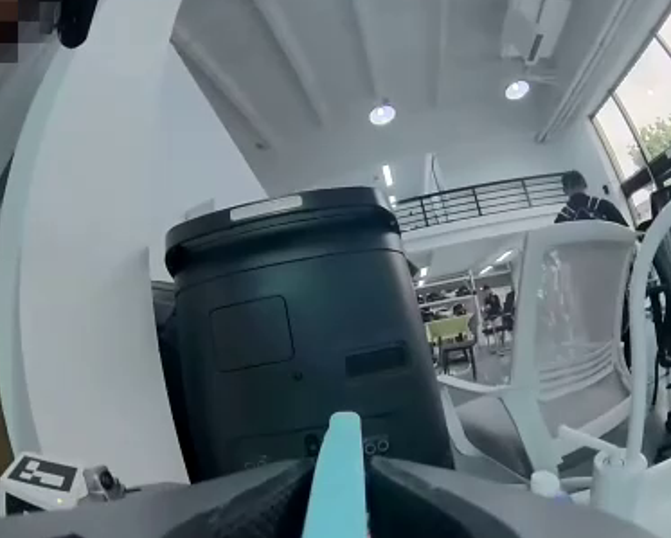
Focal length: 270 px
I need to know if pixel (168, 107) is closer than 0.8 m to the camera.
no

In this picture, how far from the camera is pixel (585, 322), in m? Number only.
0.46

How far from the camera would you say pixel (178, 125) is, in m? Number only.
2.09

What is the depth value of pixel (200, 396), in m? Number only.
0.47

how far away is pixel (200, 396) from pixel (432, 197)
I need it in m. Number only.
6.16

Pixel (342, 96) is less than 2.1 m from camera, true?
no

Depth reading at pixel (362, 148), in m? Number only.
5.57

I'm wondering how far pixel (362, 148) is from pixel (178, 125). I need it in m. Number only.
4.12

